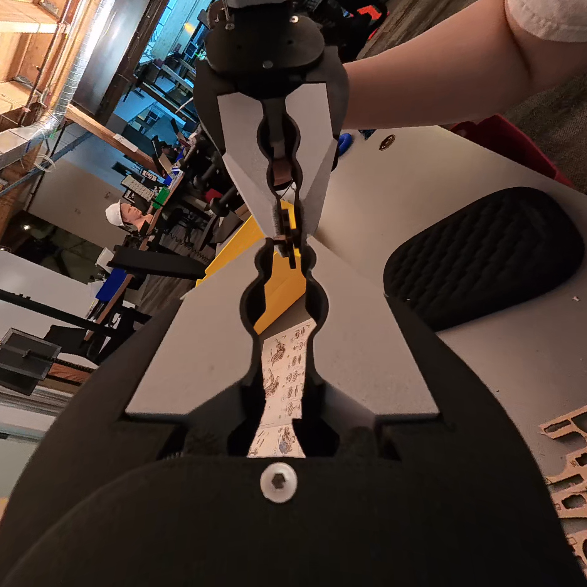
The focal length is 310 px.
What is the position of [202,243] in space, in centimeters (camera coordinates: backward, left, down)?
(-173.6, 51.8, -29.3)

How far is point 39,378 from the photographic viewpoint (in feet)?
6.397

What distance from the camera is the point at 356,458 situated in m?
0.059

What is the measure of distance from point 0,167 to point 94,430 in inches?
228.85

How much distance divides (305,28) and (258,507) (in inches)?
9.29

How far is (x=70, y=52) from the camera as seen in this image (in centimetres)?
427.6

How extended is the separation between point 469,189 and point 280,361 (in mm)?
365

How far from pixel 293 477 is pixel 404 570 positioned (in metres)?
0.019

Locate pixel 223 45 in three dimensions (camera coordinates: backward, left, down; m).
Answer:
(-0.175, 0.042, -0.152)

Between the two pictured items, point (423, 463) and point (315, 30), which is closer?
point (423, 463)

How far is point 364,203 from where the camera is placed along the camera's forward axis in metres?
0.532

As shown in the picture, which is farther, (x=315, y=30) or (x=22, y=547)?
(x=315, y=30)

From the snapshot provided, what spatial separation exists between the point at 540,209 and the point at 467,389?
0.978 ft

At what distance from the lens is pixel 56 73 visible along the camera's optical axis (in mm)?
4417

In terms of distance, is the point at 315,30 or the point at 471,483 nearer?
the point at 471,483

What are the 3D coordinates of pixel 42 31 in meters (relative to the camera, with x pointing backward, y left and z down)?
(-3.782, 3.345, -3.504)

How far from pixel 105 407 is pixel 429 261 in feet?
1.142

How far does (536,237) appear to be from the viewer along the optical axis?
0.897 feet

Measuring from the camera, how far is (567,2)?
0.209 m

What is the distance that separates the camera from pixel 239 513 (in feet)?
0.164

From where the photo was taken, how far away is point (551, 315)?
0.853 ft
